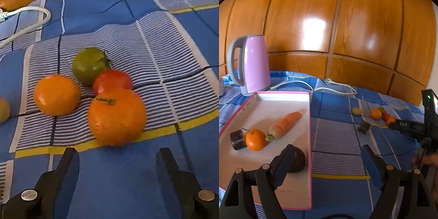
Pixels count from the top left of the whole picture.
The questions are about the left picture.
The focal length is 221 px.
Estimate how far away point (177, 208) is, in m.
0.074
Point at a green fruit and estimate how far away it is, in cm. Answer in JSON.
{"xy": [89, 66], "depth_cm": 18.2}
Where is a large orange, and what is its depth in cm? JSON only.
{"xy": [116, 116], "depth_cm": 13.2}
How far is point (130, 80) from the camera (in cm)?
17.0
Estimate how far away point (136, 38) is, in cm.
22.9
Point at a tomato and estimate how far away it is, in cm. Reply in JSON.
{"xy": [113, 80], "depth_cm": 16.6}
